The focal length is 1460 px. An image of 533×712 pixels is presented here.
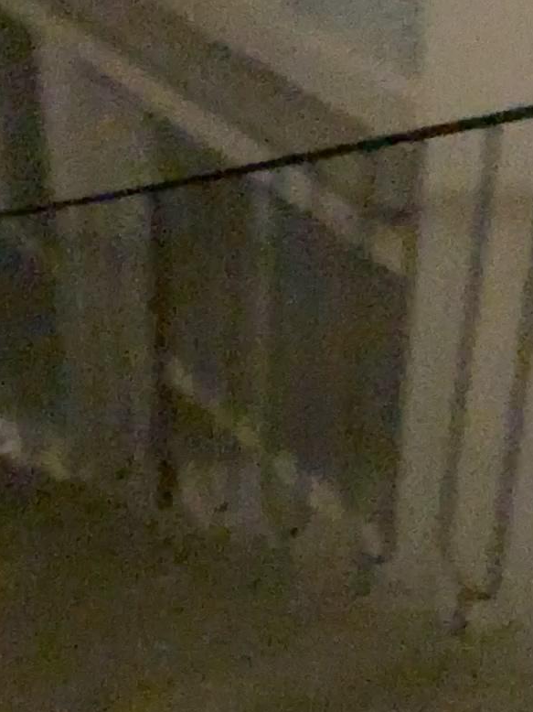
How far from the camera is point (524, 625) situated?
8.31ft

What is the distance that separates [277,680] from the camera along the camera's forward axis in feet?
7.38

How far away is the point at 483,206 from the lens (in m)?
2.51

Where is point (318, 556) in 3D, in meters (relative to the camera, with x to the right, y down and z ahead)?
(0.10, 0.38, 2.76)

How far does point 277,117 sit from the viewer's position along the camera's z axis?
331cm

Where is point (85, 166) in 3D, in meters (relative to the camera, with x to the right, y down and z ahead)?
(-0.52, -0.54, 4.17)

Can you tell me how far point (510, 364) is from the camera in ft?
8.08

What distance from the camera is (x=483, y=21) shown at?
240 cm

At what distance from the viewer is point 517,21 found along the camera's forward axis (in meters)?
2.33

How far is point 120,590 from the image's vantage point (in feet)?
9.61

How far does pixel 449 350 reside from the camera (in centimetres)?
265
